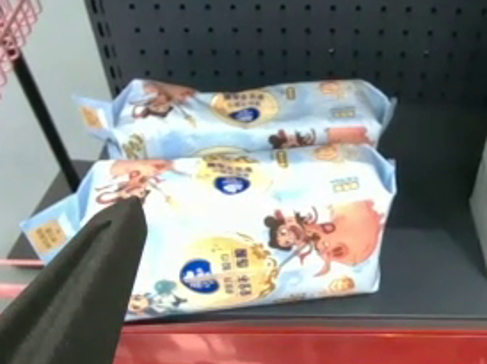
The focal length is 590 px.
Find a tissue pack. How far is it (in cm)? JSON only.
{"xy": [269, 217], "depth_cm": 39.9}
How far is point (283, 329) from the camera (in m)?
0.455
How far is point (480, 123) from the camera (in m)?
0.640
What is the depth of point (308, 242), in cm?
41.6
